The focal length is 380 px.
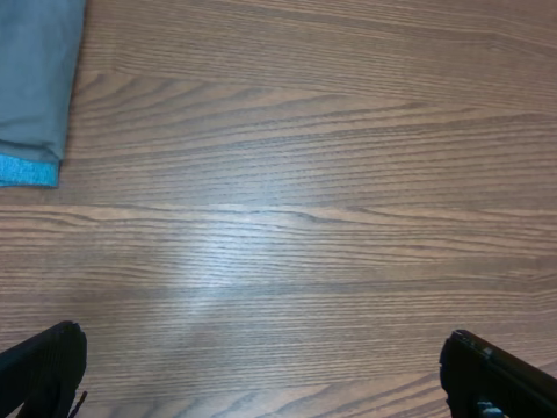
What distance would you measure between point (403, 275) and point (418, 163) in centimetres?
12.2

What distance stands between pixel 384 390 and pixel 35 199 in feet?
1.155

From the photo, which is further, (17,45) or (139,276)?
(139,276)

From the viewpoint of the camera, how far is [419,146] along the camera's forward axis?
41.3cm

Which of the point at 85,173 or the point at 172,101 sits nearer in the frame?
the point at 85,173

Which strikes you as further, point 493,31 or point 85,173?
point 493,31

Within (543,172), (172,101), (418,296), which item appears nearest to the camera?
(172,101)

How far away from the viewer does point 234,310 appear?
1.082 ft

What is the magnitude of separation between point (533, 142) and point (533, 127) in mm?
20

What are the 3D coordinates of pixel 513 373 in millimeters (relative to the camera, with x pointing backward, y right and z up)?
(-71, 44, -31)

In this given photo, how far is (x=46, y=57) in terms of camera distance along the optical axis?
0.271m

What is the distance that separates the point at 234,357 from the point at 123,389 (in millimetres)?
92

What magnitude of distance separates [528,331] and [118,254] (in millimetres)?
423

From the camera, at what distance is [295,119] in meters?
0.378

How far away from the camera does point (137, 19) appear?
0.352 m

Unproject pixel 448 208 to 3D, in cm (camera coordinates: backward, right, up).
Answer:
(-40.9, 18.2, 0.1)

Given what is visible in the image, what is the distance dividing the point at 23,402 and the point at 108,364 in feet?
0.836

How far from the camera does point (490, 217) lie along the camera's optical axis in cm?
42.1

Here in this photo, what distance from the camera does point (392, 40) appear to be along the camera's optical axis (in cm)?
42.9

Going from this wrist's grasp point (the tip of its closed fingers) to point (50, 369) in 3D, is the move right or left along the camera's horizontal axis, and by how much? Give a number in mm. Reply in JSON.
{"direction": "left", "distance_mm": 45}

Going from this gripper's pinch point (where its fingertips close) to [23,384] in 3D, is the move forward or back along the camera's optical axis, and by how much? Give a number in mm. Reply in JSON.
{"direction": "back", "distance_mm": 24}

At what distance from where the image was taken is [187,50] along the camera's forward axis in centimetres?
36.1

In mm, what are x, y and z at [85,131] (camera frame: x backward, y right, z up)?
(-322, -168, 67)

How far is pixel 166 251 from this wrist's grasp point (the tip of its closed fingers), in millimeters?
246

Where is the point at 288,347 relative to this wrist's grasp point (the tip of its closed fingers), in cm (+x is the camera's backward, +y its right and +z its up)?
(-24.2, 1.3, -9.0)

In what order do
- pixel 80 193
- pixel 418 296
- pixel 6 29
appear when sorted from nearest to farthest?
1. pixel 6 29
2. pixel 80 193
3. pixel 418 296

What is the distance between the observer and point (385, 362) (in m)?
0.359
